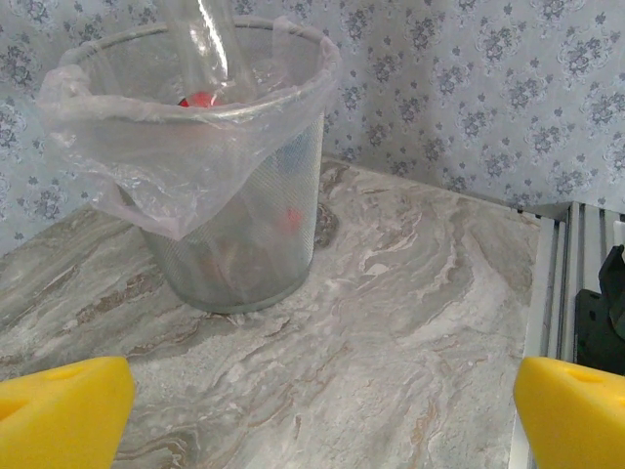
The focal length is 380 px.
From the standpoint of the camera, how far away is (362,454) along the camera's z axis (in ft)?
1.200

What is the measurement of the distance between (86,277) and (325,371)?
0.360 meters

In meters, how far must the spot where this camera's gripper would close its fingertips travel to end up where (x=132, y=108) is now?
0.246

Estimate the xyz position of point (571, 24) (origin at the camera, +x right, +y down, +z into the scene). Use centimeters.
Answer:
(34.9, -28.8, 52.0)

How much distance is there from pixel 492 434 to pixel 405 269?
0.228 meters

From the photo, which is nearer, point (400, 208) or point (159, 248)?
point (159, 248)

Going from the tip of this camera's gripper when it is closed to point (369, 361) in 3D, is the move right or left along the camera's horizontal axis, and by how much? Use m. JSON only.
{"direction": "right", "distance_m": 0.059}

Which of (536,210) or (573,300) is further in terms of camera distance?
(536,210)

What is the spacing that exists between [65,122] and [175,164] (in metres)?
0.074

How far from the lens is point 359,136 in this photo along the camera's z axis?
30.73 inches

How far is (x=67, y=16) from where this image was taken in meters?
0.540

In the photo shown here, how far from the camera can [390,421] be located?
0.389 meters

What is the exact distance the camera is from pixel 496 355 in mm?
444

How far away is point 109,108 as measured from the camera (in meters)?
0.260

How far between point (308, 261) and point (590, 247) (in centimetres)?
43.0

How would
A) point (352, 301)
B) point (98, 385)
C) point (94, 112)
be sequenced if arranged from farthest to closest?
point (352, 301) → point (94, 112) → point (98, 385)

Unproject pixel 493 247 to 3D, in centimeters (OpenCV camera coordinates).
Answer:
(26.5, 1.9, 57.4)

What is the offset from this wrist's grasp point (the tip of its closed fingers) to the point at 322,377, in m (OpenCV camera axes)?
(0.005, 0.123, 0.331)

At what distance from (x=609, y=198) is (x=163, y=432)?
0.731 meters

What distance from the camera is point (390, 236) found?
591 mm

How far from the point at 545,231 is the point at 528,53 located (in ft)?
0.901

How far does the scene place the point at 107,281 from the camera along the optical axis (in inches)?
20.62

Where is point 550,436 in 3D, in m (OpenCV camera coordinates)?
(0.050, 0.043, 0.081)

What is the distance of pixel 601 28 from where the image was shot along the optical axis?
50.9 cm

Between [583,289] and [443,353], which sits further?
[583,289]

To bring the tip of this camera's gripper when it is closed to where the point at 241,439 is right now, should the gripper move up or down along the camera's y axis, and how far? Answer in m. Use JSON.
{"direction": "down", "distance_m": 0.167}

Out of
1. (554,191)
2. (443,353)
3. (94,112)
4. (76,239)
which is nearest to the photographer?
(94,112)
